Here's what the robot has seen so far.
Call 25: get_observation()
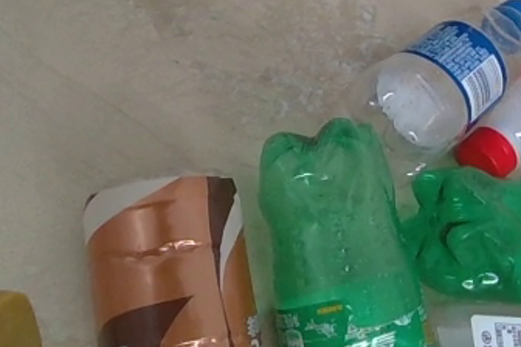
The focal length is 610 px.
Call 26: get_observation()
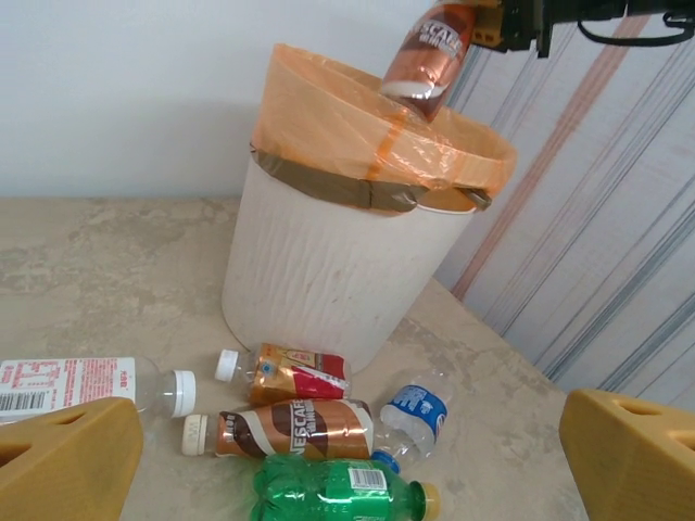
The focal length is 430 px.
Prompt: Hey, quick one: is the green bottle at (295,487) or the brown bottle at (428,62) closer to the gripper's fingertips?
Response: the green bottle

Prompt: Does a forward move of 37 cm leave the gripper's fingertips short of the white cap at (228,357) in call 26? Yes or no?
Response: no

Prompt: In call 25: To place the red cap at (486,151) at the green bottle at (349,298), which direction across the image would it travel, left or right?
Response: left

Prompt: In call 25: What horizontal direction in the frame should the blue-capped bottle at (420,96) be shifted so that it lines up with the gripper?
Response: left

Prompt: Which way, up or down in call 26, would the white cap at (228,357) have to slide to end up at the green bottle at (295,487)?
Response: down

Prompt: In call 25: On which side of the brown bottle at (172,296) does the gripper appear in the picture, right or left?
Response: right

